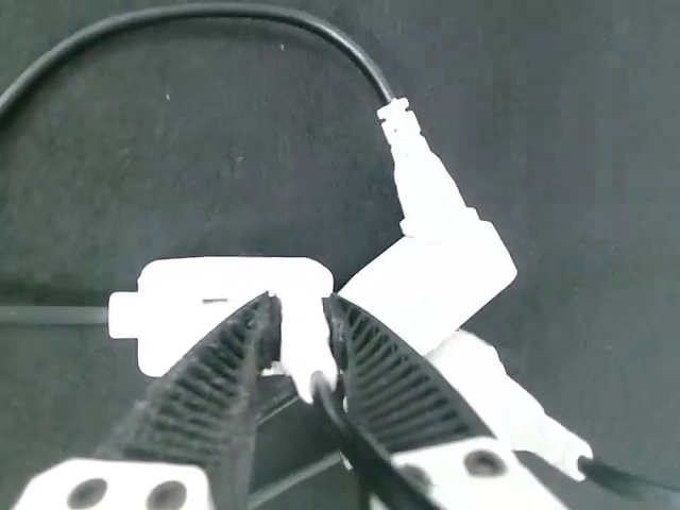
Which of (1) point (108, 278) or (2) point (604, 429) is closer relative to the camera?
(1) point (108, 278)

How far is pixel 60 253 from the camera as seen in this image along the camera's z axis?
0.392ft

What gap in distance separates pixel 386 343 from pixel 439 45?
0.088 metres

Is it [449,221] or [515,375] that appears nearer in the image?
[449,221]

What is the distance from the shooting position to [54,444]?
4.97 inches

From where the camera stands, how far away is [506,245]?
158mm

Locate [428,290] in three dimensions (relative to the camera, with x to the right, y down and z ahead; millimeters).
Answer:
(25, 11, 129)

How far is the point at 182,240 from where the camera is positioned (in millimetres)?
129

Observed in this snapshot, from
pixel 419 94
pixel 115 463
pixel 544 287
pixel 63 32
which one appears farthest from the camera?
pixel 544 287

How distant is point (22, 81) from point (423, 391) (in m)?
0.113

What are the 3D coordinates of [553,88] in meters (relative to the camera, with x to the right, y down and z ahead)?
(0.068, -0.050, 0.152)

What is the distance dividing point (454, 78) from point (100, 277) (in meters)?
0.112

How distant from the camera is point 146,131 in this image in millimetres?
121

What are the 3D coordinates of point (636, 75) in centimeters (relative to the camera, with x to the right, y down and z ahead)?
(10.0, -5.7, 16.0)

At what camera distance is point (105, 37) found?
0.382 ft

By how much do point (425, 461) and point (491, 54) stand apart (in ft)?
0.388

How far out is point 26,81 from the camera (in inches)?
4.45

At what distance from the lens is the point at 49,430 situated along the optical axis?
0.125 m

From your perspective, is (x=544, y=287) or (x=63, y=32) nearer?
(x=63, y=32)

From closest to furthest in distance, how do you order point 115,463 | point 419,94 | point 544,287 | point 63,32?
1. point 115,463
2. point 63,32
3. point 419,94
4. point 544,287

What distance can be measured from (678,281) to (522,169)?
83 mm

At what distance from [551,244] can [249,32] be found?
0.377 ft

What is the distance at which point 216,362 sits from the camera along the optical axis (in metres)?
0.100
